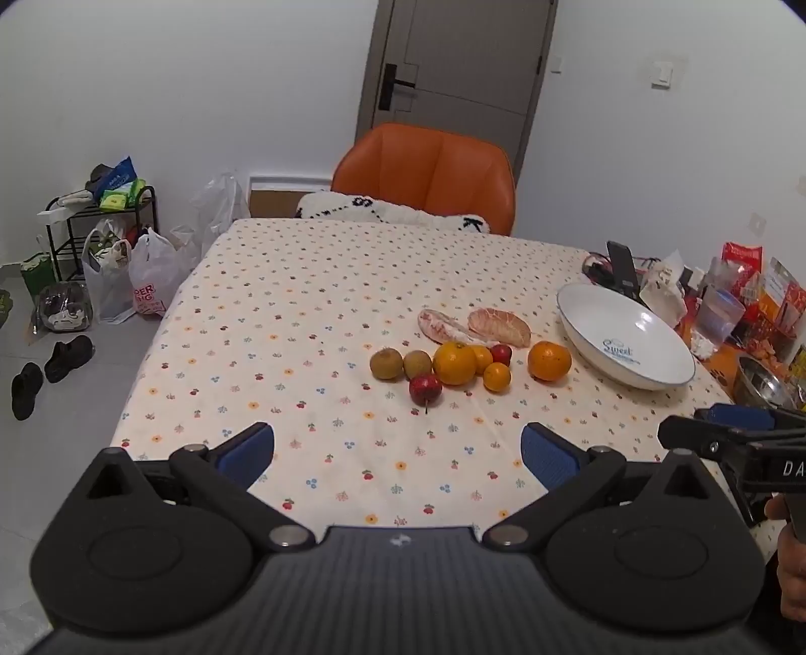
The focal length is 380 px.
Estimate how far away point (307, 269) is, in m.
0.452
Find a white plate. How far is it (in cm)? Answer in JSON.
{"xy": [614, 330], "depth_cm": 44.8}
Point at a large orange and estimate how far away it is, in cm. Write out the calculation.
Pixel: (454, 360)
Edges: (432, 363), (475, 363)
Size in the image = 475 - 432 = 43 px
Actual size ≈ 3.6 cm
Depth = focal length × actual size / size in the image = 380 × 3.6 / 43 = 31.8 cm
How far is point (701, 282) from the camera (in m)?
0.625
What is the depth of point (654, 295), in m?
0.521
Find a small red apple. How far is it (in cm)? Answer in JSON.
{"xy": [502, 353], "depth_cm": 34.2}
